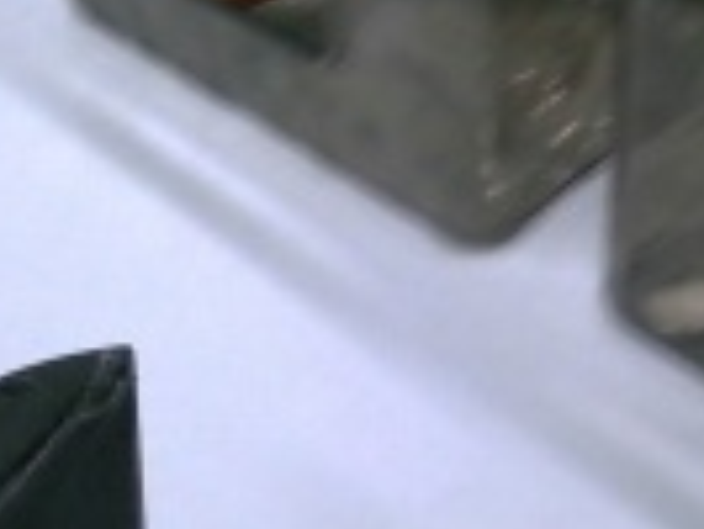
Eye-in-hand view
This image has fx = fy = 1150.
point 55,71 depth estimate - 29.7 centimeters.
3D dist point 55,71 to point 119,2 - 2.4 centimeters.
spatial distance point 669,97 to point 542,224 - 6.7 centimeters.
